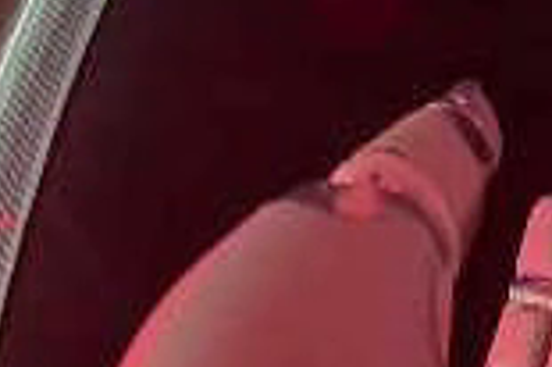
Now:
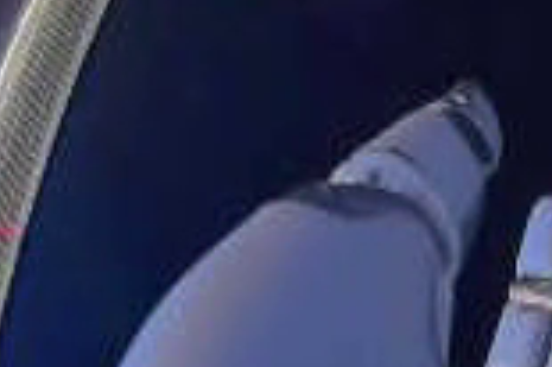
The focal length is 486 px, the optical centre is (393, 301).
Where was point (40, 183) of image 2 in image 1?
[41, 178]
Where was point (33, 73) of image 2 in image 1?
[33, 67]
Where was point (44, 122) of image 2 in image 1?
[44, 117]
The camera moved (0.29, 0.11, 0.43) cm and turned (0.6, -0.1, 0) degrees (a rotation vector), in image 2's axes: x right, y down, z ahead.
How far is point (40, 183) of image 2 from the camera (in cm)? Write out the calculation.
Match in image 1: (41, 178)
Lens distortion: too large to triangulate
Estimated depth ~ 126.0 cm
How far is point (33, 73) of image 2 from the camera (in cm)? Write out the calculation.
Match in image 1: (33, 67)
Lens distortion: too large to triangulate
Estimated depth ~ 125.4 cm
